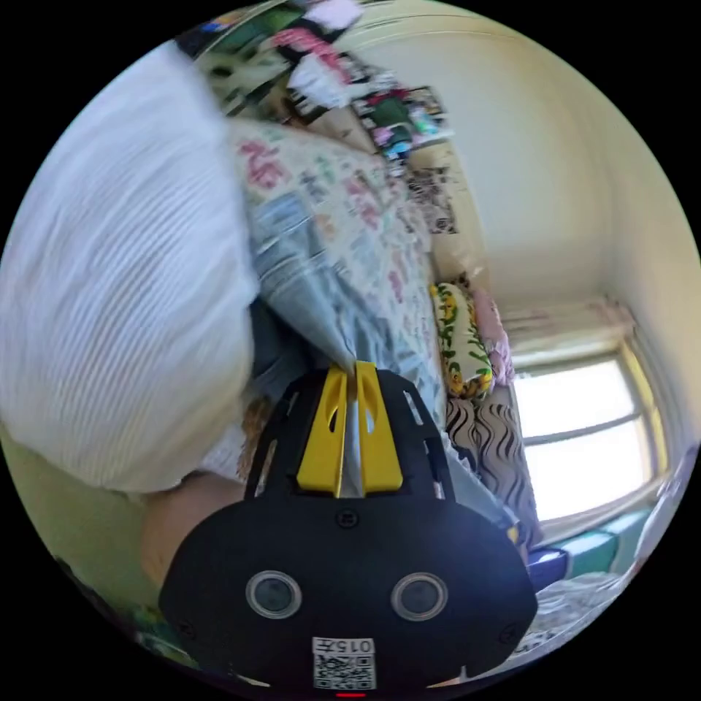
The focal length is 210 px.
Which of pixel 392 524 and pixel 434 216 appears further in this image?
pixel 434 216

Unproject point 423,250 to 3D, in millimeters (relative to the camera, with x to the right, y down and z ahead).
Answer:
(589, -893, 1524)

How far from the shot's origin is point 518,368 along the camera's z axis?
71.32 inches

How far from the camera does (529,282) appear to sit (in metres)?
1.86

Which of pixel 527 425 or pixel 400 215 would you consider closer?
pixel 400 215

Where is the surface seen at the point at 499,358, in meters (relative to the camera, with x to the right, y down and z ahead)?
(1.166, 0.010, 1.392)

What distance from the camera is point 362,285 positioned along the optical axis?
0.49 m

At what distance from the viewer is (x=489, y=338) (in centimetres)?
139.7

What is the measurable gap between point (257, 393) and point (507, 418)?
1.73 metres

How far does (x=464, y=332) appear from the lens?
144.1 cm

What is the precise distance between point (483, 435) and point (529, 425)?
78.1 centimetres

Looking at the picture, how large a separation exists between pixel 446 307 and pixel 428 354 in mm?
727

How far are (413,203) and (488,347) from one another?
132.6 centimetres

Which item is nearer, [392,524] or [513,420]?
[392,524]

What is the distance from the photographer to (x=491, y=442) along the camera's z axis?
1.18 metres

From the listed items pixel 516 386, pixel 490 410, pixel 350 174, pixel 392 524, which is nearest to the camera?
pixel 392 524

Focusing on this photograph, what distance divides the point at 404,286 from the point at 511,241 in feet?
6.57

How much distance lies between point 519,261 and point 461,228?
845 millimetres

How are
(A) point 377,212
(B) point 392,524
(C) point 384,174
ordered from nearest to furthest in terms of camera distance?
(B) point 392,524
(A) point 377,212
(C) point 384,174

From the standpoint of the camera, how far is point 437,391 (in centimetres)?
114.6

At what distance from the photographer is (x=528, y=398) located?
63.52 inches

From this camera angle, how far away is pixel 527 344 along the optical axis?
167.1 centimetres

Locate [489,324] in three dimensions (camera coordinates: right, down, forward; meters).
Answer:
(1.132, -0.273, 1.464)
